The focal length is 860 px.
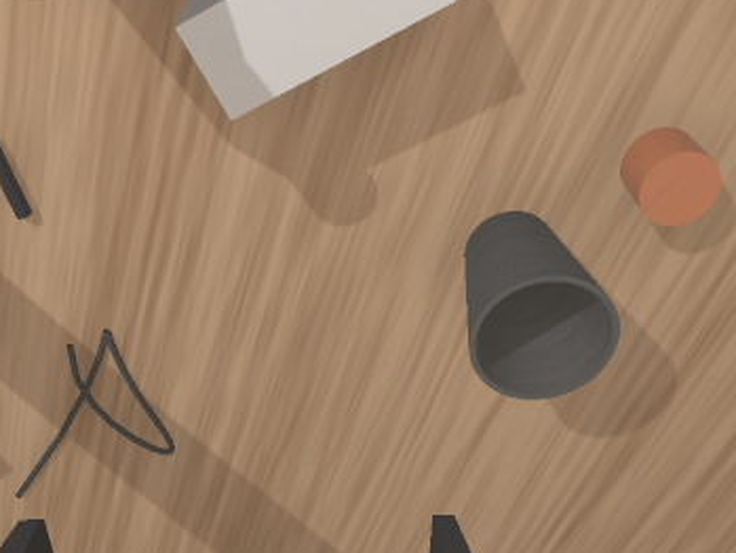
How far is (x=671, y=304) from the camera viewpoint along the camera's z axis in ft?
1.55

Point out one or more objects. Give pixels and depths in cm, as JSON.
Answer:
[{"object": "cup", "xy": [538, 319], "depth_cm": 43.4}, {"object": "cylinder", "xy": [669, 176], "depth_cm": 40.2}]

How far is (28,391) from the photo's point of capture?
479mm

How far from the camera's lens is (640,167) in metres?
0.41

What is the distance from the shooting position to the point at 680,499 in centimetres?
54.9

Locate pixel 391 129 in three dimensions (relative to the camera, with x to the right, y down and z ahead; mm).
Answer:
(11, -68, 415)

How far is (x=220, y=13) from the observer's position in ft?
1.09

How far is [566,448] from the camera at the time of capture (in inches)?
20.56

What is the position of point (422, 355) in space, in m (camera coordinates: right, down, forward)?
(0.030, 0.045, 0.481)

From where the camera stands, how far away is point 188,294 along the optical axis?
453mm

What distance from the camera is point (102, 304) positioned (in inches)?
17.85
